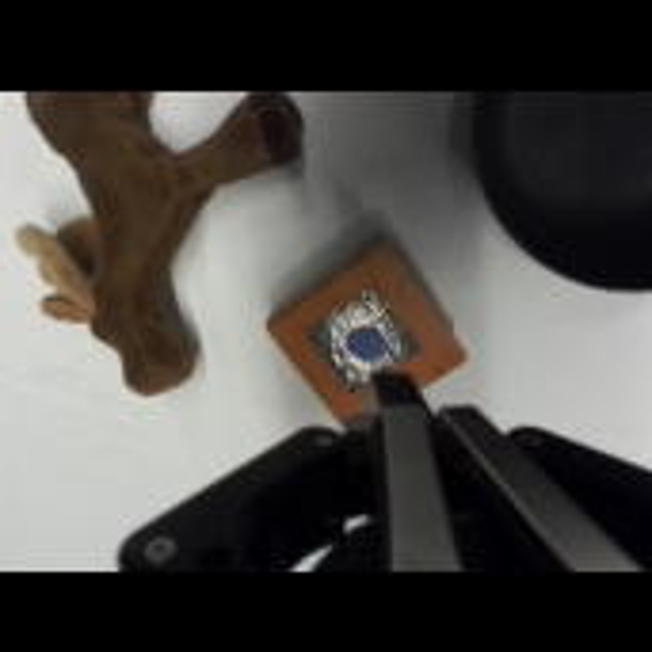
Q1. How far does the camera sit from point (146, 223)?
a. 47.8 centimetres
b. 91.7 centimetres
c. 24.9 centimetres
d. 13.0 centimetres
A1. c. 24.9 centimetres

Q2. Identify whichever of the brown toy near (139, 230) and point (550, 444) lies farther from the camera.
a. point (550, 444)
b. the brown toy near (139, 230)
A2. b. the brown toy near (139, 230)

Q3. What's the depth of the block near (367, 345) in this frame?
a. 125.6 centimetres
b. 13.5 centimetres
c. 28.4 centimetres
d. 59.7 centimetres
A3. c. 28.4 centimetres

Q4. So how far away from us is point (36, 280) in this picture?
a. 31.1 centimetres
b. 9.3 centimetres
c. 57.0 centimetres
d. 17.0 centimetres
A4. a. 31.1 centimetres

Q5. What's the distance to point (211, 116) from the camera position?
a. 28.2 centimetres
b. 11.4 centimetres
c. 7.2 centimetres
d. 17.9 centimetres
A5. a. 28.2 centimetres

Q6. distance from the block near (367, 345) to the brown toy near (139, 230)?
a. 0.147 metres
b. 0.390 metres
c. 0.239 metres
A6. a. 0.147 metres

